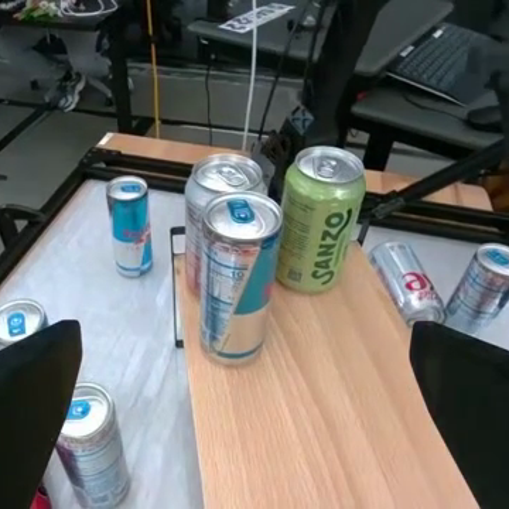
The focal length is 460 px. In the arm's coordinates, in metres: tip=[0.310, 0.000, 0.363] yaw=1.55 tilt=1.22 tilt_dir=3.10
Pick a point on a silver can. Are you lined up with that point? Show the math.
Silver can: at (222, 198)
Going straight down, the gripper lands: below the image
Error right in the image: about 0.008 m
Error up in the image: about 0.191 m
Image right, in the arm's axes = (cos(yaw), sin(yaw)) = (cos(1.55), sin(1.55)) = (0.021, 1.000)
Image up, in the arm's axes = (-sin(yaw), cos(yaw)) = (-1.000, 0.021)
Move = error right * image right + error up * image up = 0.008 * (0.021, 1.000) + 0.191 * (-1.000, 0.021) = (-0.191, 0.012) m
Target = tip + move = (0.310, 0.000) + (-0.191, 0.012) = (0.119, 0.012) m
Length of the move = sqrt((-0.191)^2 + 0.012^2) = 0.191 m
Lined up (within 0.02 m)? 0.191 >= 0.02, so no
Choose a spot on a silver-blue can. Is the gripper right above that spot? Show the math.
Silver-blue can: at (236, 276)
Going straight down, the gripper lands: below the image
Error right in the image: about 0.019 m
Error up in the image: about 0.153 m
Image right, in the arm's axes = (cos(yaw), sin(yaw)) = (cos(1.55), sin(1.55)) = (0.021, 1.000)
Image up, in the arm's axes = (-sin(yaw), cos(yaw)) = (-1.000, 0.021)
Move = error right * image right + error up * image up = 0.019 * (0.021, 1.000) + 0.153 * (-1.000, 0.021) = (-0.153, 0.022) m
Target = tip + move = (0.310, 0.000) + (-0.153, 0.022) = (0.157, 0.022) m
Length of the move = sqrt((-0.153)^2 + 0.022^2) = 0.155 m
Lined up (within 0.02 m)? 0.155 >= 0.02, so no
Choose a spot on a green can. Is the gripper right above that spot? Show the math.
Green can: at (323, 219)
Going straight down, the gripper lands: below the image
Error right in the image: about 0.093 m
Error up in the image: about 0.228 m
Image right, in the arm's axes = (cos(yaw), sin(yaw)) = (cos(1.55), sin(1.55)) = (0.021, 1.000)
Image up, in the arm's axes = (-sin(yaw), cos(yaw)) = (-1.000, 0.021)
Move = error right * image right + error up * image up = 0.093 * (0.021, 1.000) + 0.228 * (-1.000, 0.021) = (-0.226, 0.098) m
Target = tip + move = (0.310, 0.000) + (-0.226, 0.098) = (0.084, 0.098) m
Length of the move = sqrt((-0.226)^2 + 0.098^2) = 0.246 m
Lined up (within 0.02 m)? 0.246 >= 0.02, so no
